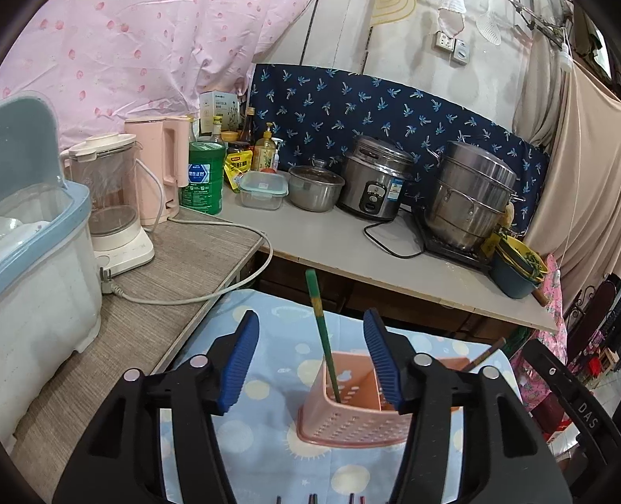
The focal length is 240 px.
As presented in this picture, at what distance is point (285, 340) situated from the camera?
0.389m

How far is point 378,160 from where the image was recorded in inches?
27.68

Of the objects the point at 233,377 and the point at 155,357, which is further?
the point at 155,357

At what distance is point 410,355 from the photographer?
80mm

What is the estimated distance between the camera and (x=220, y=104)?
0.776 meters

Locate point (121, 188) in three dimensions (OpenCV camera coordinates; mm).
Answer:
(-351, -117, 338)

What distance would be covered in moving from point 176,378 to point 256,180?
0.718 metres

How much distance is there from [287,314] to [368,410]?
0.283 meters

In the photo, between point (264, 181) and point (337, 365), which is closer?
point (337, 365)

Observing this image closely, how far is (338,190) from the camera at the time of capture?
29.99 inches

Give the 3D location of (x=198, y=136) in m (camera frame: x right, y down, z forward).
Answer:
(-0.426, -0.440, 0.776)

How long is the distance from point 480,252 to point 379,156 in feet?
1.619

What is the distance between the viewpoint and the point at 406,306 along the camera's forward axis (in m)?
0.678

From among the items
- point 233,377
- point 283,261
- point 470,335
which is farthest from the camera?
point 470,335

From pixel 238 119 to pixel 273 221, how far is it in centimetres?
60.8

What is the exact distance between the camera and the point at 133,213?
0.378m

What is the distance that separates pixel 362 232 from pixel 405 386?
67.9 centimetres

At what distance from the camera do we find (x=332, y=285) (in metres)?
0.704

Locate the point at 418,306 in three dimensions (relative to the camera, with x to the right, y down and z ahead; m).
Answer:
(0.328, 0.166, 0.669)

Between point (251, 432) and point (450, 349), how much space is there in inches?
16.28

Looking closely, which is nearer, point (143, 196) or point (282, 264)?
point (143, 196)

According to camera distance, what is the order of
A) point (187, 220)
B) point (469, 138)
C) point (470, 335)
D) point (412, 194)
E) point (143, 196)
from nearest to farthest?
point (143, 196) → point (187, 220) → point (470, 335) → point (469, 138) → point (412, 194)

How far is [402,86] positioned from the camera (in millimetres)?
757
